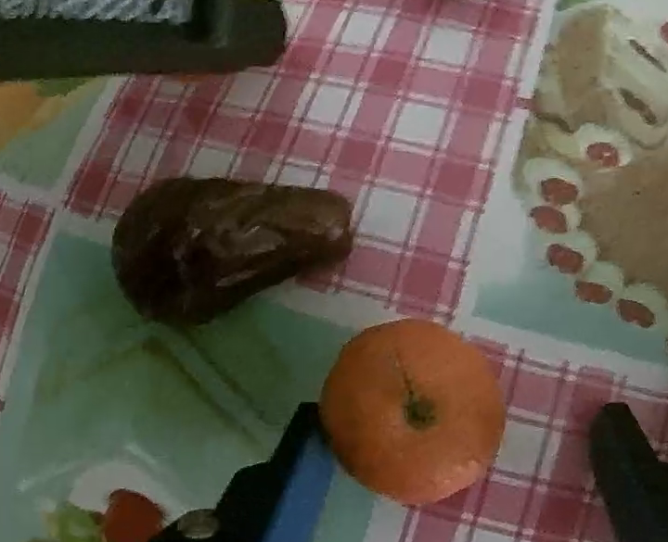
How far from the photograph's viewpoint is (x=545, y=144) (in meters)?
0.13

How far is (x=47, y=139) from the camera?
6.77 inches

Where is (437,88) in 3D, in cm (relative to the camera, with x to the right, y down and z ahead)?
(2.6, -4.9, 14.4)

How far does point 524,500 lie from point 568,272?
0.177 ft

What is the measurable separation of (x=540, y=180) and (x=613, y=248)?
2.5 cm

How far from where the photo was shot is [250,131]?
0.15 m

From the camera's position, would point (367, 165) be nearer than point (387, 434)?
No

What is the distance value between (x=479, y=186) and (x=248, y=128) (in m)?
0.07

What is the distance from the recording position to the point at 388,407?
0.323 ft

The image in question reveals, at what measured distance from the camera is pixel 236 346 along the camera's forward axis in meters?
0.14

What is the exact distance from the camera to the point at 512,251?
0.13 m

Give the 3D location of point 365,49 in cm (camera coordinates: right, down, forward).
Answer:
(0.7, -6.2, 15.2)

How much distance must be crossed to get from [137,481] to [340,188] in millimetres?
91

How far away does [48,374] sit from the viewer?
0.15 metres

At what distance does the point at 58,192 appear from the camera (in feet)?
0.54

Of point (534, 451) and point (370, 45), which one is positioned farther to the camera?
point (370, 45)

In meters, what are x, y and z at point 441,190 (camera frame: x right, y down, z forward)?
(0.026, -0.020, 0.136)

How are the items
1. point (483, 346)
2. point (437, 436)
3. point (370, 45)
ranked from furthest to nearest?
point (370, 45) → point (483, 346) → point (437, 436)

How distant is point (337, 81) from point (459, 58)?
3.4 centimetres

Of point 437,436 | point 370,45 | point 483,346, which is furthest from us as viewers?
point 370,45

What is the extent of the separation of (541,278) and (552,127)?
4.0 cm

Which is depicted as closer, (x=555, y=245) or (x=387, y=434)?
(x=387, y=434)

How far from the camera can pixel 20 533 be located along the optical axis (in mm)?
137
